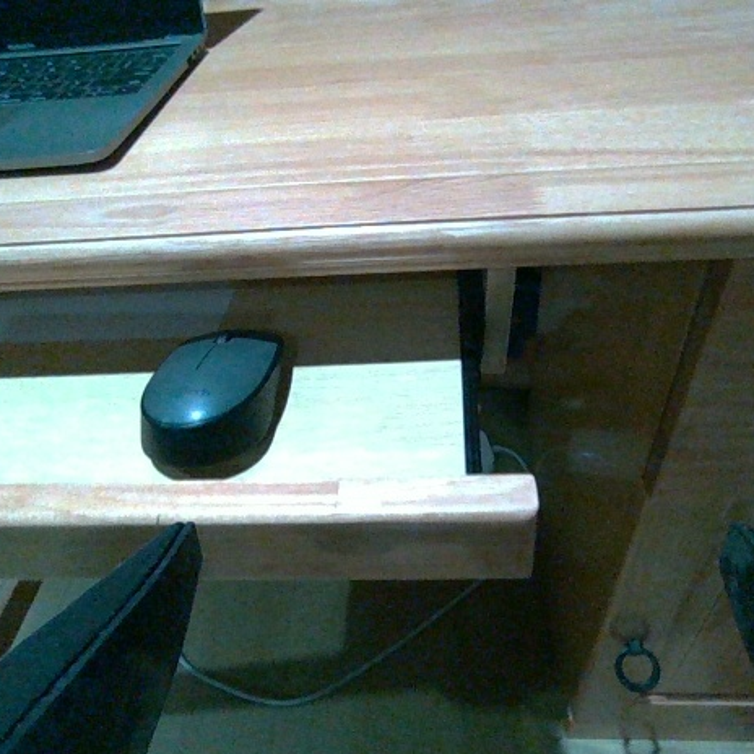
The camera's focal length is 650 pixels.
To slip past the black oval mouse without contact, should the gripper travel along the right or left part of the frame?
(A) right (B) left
A
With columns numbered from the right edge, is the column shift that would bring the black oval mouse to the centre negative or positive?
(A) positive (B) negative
B
